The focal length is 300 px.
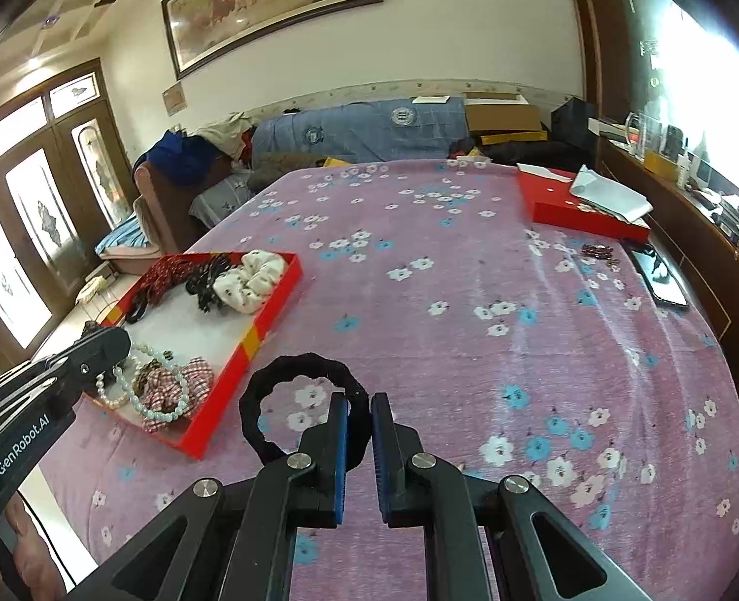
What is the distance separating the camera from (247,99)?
72.87 inches

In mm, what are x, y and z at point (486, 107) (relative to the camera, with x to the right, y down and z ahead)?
(513, -844, 1047)

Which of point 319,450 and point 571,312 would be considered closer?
point 319,450

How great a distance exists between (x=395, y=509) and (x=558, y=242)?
16.94 inches

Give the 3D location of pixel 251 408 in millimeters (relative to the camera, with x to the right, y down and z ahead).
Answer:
(-51, 46, 118)

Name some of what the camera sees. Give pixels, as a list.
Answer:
- black hair tie (260, 420)

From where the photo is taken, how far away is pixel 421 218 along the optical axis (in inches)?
18.11

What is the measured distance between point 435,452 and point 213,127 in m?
2.22

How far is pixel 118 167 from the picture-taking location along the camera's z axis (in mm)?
2410

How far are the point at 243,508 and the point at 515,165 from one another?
1.35 m

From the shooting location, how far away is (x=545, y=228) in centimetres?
40.7

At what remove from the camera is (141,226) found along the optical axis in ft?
5.06

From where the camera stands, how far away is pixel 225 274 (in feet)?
1.10

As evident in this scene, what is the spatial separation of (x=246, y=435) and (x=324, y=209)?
48.1 centimetres

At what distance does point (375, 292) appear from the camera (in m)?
0.34

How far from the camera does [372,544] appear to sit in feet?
0.48

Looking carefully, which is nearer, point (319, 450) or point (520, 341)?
point (319, 450)

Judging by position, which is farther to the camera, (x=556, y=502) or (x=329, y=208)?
(x=329, y=208)
